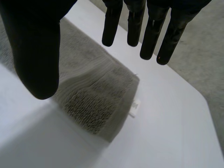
1. Work out whether the spot at pixel 197,26 or the spot at pixel 200,90 is the more distant one.
the spot at pixel 200,90
2. For this photo, is the spot at pixel 94,36 or the spot at pixel 181,83 closer to the camera?
the spot at pixel 94,36
3. What's the depth to the spot at pixel 102,22?
531 mm
